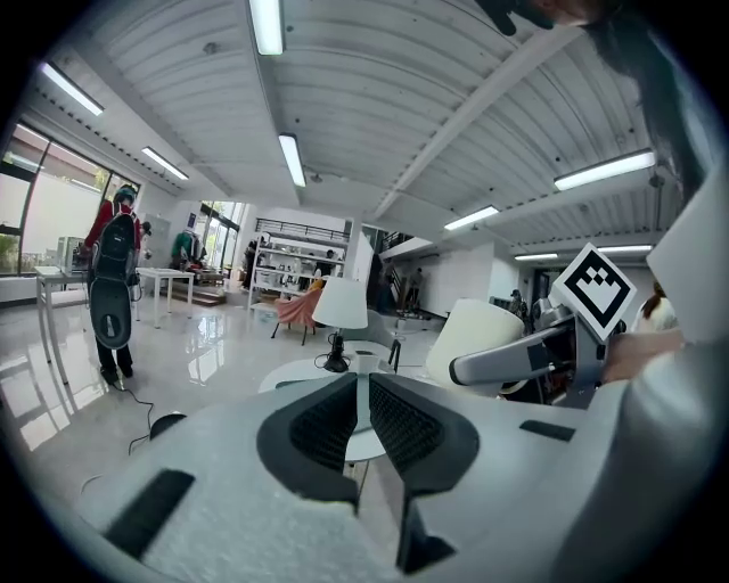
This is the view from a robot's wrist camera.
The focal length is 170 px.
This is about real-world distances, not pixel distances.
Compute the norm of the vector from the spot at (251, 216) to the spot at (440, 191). About 201.7in, straight-line.
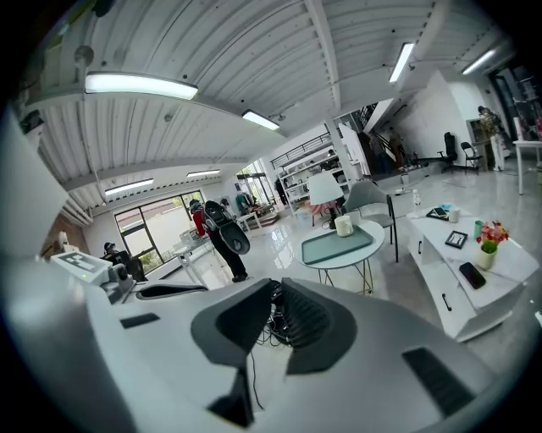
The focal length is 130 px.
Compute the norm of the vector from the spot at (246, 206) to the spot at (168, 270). About 144.6in, straight-line.
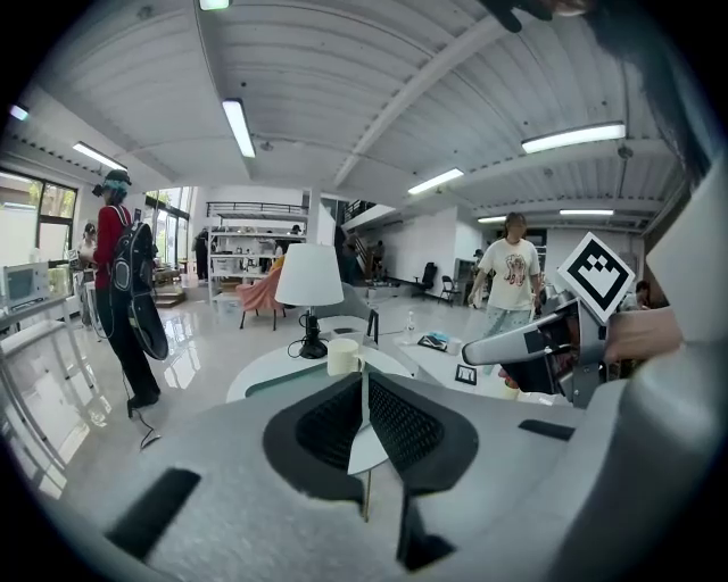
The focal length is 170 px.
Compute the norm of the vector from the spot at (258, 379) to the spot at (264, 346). About 65.3in, straight-line.
